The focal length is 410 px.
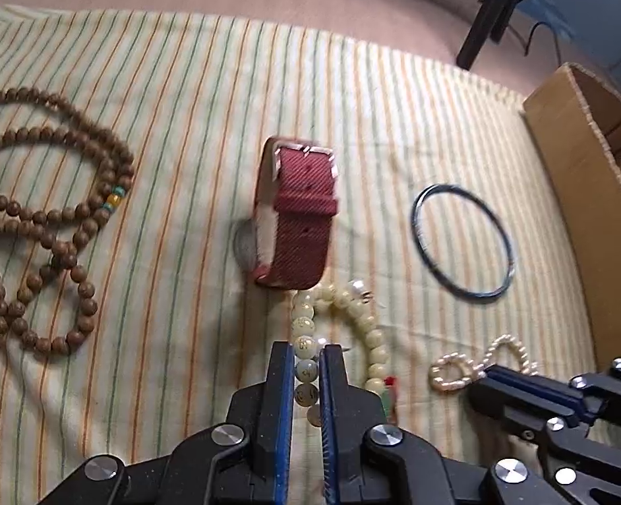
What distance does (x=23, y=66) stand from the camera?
16.4cm

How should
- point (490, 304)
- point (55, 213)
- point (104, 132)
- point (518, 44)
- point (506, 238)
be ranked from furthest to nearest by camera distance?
point (518, 44) > point (506, 238) > point (490, 304) > point (104, 132) > point (55, 213)

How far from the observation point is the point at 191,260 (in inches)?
6.19

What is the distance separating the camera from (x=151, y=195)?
162mm

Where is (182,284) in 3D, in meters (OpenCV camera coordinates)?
(-0.050, 0.012, 0.152)

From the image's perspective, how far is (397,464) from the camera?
7.0 cm

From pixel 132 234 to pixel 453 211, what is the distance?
16.5 cm

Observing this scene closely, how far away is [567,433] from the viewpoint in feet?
0.399

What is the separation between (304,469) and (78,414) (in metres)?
0.085

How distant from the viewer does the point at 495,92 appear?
0.299 metres

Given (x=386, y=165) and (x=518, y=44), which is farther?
(x=518, y=44)

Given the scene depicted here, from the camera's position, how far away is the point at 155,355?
13.7cm

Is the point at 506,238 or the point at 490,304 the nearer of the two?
the point at 490,304

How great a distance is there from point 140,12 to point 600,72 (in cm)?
69.1

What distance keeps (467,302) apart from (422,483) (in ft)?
0.463

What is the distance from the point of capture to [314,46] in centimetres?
24.3

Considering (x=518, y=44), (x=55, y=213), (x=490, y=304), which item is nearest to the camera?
(x=55, y=213)

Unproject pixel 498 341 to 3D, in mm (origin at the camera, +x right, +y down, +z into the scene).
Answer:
(96, 45, 189)

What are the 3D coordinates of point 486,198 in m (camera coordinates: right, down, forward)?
(0.108, -0.033, 0.233)

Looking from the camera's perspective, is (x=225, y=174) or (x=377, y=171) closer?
(x=225, y=174)

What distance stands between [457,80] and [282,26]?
0.463 ft

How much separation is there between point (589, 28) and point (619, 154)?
5.816 feet

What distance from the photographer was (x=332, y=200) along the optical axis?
12.9cm
